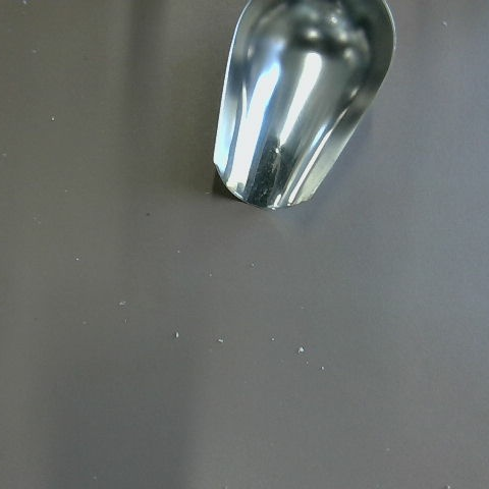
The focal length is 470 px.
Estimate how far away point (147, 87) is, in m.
0.333
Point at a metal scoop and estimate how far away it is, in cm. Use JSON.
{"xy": [311, 60], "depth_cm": 30.5}
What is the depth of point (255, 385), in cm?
30.8
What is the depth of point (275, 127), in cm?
30.7
